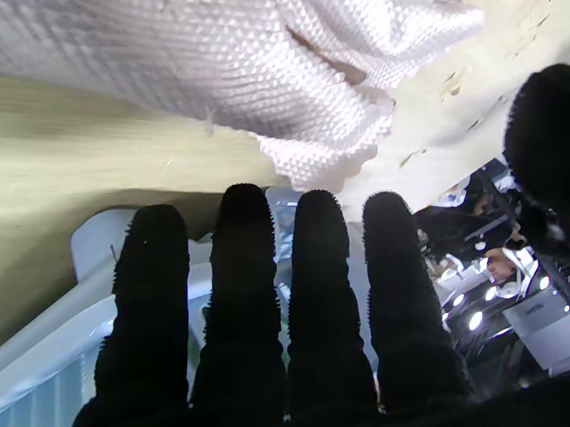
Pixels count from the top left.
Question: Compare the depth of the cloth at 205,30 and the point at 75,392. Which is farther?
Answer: The point at 75,392.

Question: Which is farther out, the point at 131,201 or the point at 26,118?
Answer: The point at 131,201.

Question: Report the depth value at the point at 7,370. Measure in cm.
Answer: 20.3 centimeters.

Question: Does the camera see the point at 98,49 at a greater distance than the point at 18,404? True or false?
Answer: False.

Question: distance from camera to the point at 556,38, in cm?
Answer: 38.7 centimeters.

